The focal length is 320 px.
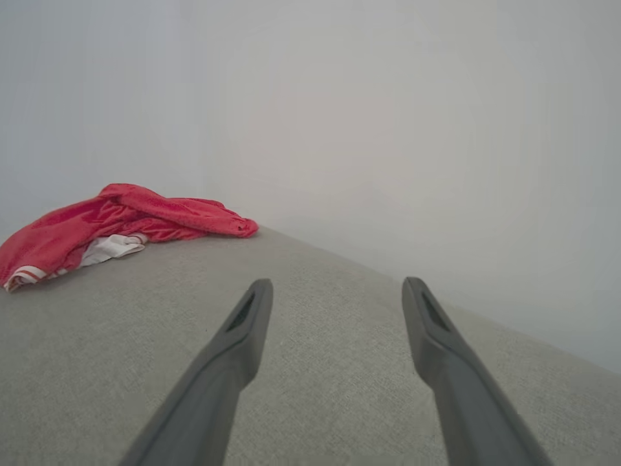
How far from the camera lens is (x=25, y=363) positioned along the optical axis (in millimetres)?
276

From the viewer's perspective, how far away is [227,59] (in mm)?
692

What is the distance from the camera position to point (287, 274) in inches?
15.67

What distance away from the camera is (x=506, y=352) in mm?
288

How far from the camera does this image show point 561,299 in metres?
0.385

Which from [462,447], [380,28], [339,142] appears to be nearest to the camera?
[462,447]

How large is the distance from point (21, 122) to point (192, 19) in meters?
0.431

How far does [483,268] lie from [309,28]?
465 millimetres

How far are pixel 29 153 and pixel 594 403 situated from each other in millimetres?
1024

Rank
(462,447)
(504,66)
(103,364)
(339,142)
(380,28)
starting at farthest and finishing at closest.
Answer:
(339,142), (380,28), (504,66), (103,364), (462,447)

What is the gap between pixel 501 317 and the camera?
17.32 inches

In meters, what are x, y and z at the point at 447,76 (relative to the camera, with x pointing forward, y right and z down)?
(0.404, 0.177, -0.202)

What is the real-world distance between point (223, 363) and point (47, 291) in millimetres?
403

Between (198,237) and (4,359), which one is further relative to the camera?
(198,237)

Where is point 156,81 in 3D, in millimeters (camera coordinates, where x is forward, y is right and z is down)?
(837, -394, -386)

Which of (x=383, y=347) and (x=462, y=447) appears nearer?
(x=462, y=447)

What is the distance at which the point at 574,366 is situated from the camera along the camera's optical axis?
27.8 cm

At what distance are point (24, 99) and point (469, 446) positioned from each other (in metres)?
0.951

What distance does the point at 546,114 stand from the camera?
345 millimetres

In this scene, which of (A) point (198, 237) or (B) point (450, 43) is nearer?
(B) point (450, 43)

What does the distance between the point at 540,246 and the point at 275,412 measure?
36.7cm

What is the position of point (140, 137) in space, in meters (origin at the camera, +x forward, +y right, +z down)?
(0.858, -0.441, -0.249)

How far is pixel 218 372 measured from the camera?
0.074m
